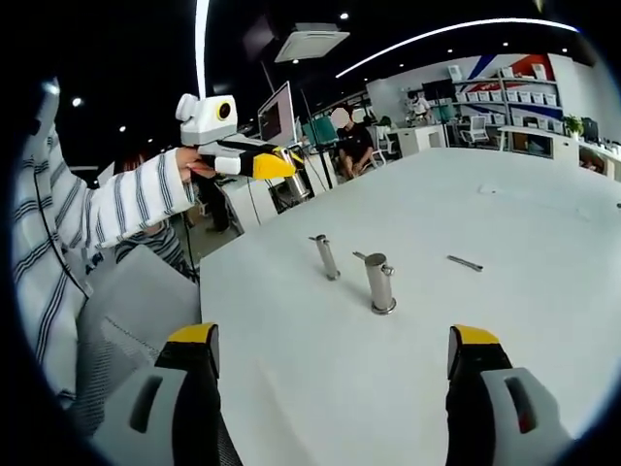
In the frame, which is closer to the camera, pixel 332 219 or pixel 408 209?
pixel 408 209

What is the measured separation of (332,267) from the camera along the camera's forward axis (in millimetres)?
262

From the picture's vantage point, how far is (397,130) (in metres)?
3.055

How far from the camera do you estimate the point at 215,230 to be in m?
3.509

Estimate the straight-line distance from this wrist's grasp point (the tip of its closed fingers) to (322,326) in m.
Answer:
0.087

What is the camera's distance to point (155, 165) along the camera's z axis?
0.212m

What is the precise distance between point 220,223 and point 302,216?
3391 mm

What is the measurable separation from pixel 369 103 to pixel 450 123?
8.678ft

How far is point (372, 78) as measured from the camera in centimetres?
453.4

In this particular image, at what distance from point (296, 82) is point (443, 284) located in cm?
214.3

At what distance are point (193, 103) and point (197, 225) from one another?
506.5 centimetres

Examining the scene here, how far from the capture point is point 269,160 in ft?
0.686

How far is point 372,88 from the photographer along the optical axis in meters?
4.783

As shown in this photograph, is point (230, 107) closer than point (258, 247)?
Yes

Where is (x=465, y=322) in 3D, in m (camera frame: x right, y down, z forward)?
(0.132, 0.079, 0.147)

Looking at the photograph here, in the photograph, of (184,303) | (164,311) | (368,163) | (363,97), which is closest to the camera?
(164,311)

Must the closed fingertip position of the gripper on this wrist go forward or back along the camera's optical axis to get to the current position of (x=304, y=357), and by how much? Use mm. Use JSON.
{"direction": "forward", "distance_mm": 50}

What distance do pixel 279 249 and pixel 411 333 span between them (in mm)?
298

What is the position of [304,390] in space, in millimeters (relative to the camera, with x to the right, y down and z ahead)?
(-17, 133, 143)

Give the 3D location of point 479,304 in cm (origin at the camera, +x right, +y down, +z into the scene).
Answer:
(15.6, 6.6, 15.5)

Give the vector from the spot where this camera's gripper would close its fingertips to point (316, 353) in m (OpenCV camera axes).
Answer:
(-0.011, 0.050, 0.051)

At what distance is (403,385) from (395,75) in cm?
639.1

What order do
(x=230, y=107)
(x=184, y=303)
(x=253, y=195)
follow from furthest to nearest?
(x=253, y=195) → (x=184, y=303) → (x=230, y=107)

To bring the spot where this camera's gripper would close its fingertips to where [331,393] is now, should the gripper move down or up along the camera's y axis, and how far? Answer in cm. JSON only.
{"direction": "down", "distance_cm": 6.7}

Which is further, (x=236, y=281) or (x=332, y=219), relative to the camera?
(x=332, y=219)

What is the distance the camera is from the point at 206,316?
0.270m

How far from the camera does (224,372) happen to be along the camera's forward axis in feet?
0.567
